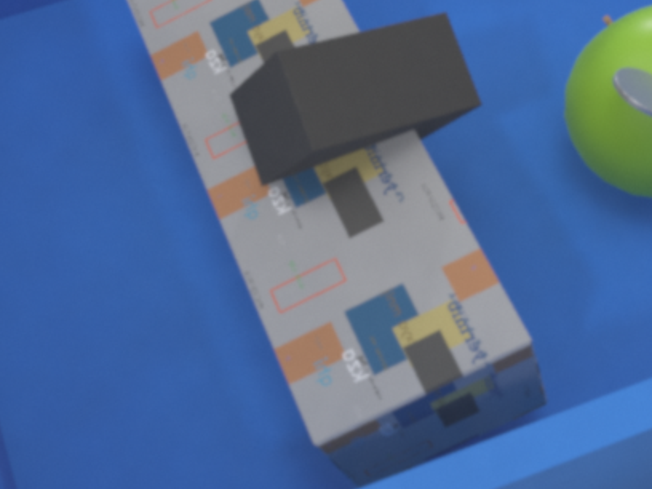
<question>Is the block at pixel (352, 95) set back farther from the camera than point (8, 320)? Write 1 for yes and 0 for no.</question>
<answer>0</answer>
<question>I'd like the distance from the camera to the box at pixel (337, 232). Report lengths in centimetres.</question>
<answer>35.8 cm.</answer>
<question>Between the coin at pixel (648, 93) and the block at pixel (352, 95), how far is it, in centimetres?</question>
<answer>10.4 cm.</answer>
